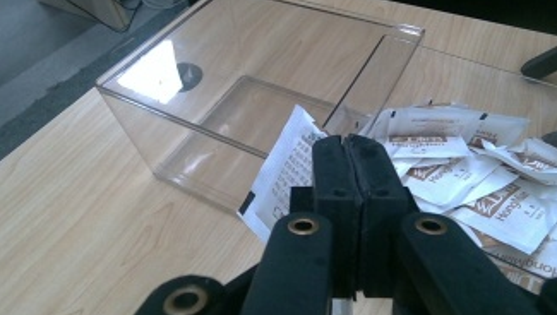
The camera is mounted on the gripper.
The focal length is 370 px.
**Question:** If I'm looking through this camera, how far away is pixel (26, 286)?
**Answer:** Around 30.0cm.

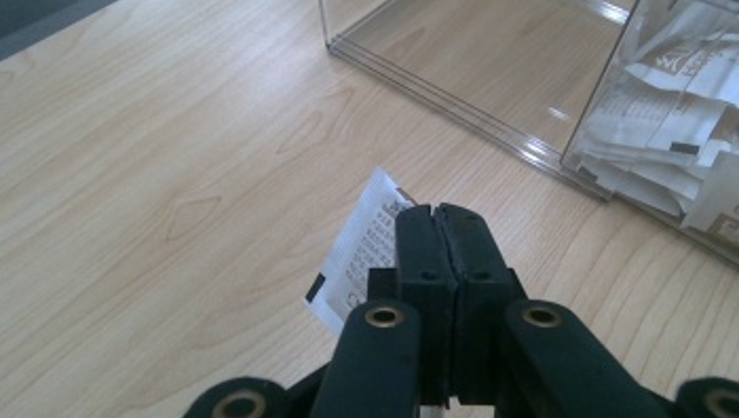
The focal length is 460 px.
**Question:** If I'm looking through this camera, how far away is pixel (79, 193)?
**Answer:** Around 23.5cm.

